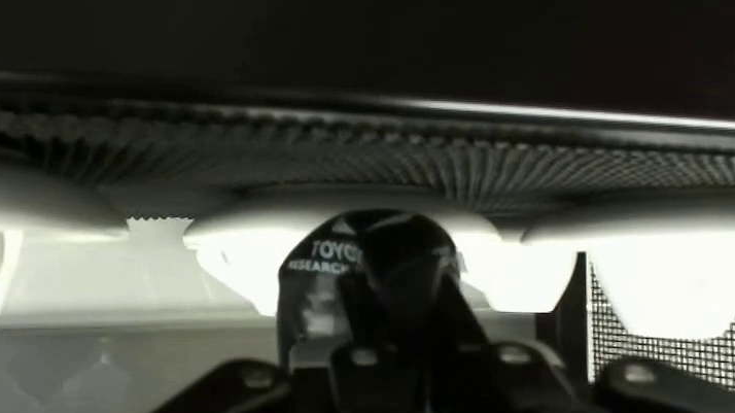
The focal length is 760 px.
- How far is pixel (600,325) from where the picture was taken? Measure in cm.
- ~52.1 cm
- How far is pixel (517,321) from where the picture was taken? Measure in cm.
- ~53.6 cm
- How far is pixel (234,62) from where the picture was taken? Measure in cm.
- ~12.7 cm
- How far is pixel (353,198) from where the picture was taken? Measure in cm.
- ~23.4 cm
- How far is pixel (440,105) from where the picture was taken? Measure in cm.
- ~14.4 cm
